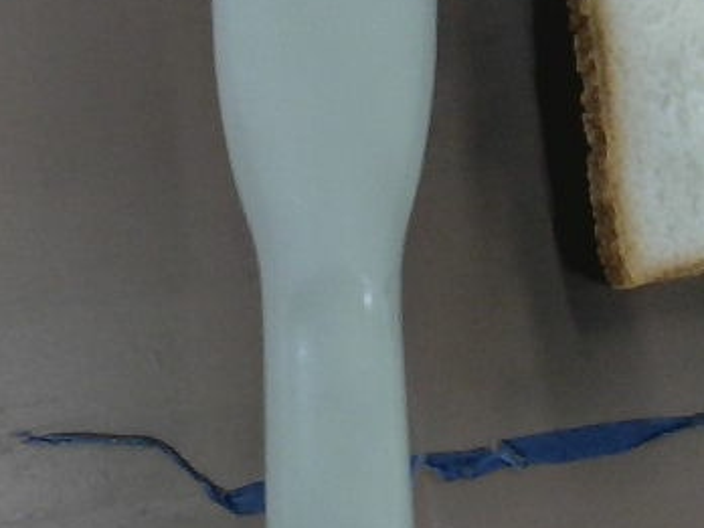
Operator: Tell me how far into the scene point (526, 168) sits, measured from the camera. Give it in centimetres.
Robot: 29.0 centimetres.
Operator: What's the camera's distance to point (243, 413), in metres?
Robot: 0.288 metres.
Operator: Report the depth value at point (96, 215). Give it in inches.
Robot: 11.3 inches.
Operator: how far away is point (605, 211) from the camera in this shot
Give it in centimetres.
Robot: 27.8 centimetres.
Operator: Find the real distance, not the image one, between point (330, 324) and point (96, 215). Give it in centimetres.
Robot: 15.9 centimetres.
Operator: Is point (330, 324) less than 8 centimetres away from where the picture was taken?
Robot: No.
